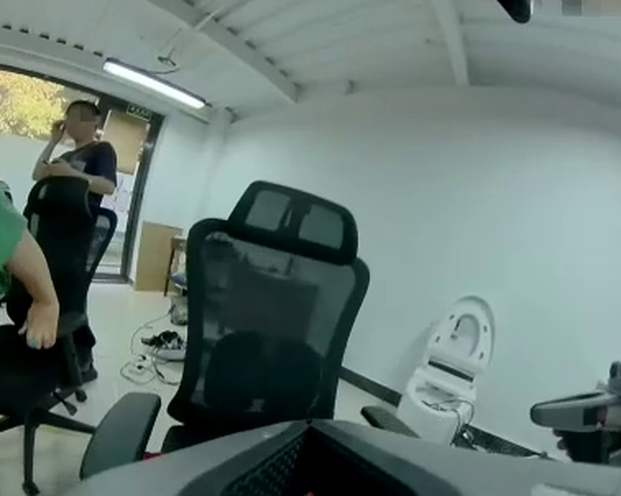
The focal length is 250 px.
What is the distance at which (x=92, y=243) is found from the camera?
763 mm

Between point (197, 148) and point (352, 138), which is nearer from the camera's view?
point (352, 138)

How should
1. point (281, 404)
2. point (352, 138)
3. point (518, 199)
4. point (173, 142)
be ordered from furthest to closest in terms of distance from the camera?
1. point (173, 142)
2. point (352, 138)
3. point (518, 199)
4. point (281, 404)

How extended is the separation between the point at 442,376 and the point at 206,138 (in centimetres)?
413.3

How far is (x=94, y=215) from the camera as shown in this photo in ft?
2.57

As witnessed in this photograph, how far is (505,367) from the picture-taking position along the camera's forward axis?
48.57 inches

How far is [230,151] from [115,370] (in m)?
3.08

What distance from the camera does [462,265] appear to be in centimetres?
156.3

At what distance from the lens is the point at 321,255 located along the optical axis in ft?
2.22

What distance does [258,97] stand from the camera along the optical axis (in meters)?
3.07

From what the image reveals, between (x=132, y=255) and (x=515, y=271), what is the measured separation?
432.8 centimetres

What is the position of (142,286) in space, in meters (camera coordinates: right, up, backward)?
(-2.326, -0.450, -2.975)

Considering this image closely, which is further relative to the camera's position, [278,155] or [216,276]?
[278,155]

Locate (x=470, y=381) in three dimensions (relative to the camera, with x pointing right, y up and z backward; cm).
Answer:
(97.1, -74.8, -118.3)

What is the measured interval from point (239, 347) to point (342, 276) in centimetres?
34.3

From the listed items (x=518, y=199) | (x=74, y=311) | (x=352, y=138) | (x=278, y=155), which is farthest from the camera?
(x=278, y=155)

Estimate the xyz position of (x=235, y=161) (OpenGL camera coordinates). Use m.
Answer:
(-0.987, 1.187, -3.275)

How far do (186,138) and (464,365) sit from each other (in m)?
4.22

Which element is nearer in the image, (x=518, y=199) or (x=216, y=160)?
(x=518, y=199)

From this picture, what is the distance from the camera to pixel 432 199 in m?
1.77

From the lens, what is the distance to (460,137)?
173.9 cm

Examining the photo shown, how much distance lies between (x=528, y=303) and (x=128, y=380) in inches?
97.34

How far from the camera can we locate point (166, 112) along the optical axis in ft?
10.47
